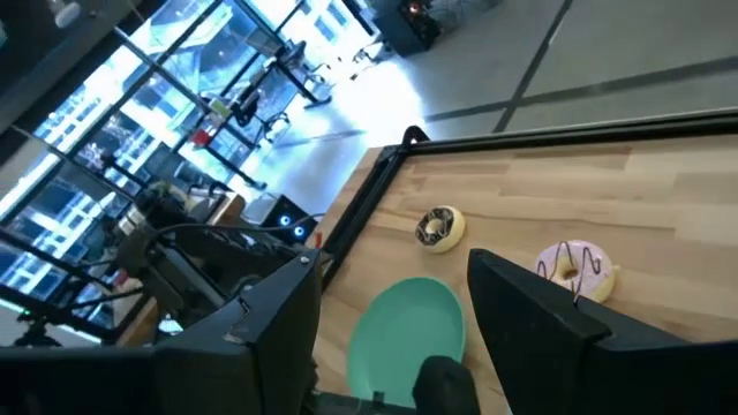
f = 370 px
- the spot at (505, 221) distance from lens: 0.547 meters
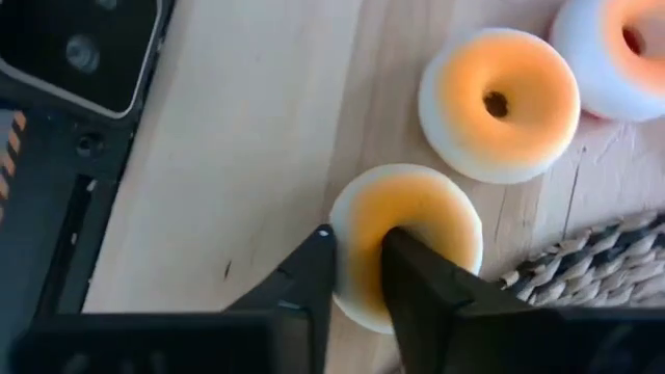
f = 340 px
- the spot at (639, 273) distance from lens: 0.103 meters
